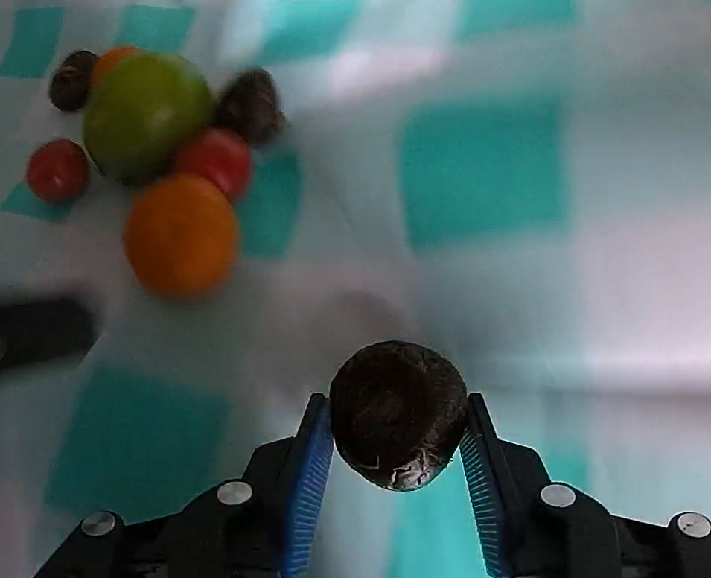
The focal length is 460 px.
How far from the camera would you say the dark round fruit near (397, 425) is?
104 millimetres
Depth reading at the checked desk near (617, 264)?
89 millimetres
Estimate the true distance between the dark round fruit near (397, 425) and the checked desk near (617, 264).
62 millimetres
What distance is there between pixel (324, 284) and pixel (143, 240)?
65 millimetres
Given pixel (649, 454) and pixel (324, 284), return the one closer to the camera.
Pixel (649, 454)
